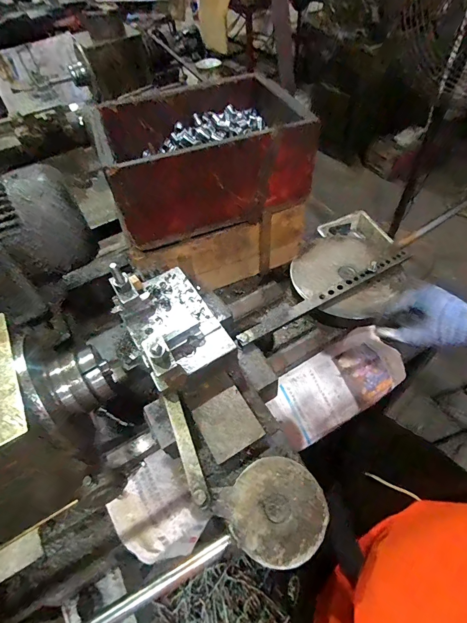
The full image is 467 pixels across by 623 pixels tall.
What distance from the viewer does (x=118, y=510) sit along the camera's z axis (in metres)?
0.498

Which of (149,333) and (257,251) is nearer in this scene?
(149,333)

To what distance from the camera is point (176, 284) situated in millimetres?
512

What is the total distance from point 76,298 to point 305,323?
56.6cm

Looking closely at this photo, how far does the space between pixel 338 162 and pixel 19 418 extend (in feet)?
8.291

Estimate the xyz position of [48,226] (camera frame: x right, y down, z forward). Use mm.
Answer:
(-310, -142, 563)

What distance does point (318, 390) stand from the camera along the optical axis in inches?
22.71

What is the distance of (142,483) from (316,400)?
307 mm

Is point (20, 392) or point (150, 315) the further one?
point (150, 315)

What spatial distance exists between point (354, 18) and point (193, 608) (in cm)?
267.8

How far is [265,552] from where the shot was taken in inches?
13.08

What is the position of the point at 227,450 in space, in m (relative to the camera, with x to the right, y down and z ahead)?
(-0.008, 0.166, 0.401)

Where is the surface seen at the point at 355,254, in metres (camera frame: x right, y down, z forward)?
(0.217, -0.101, 0.596)

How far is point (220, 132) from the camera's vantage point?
2.084ft

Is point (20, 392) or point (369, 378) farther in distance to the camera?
point (369, 378)

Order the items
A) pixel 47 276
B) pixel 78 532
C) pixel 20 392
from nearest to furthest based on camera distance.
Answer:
pixel 20 392 → pixel 78 532 → pixel 47 276

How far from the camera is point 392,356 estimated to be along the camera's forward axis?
61.4 centimetres

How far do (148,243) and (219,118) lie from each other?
0.955 feet

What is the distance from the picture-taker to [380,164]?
91.56 inches

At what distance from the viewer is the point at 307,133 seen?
54.9cm

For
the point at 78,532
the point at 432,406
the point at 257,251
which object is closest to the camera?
the point at 78,532

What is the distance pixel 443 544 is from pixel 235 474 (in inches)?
8.66

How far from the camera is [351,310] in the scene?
527 millimetres
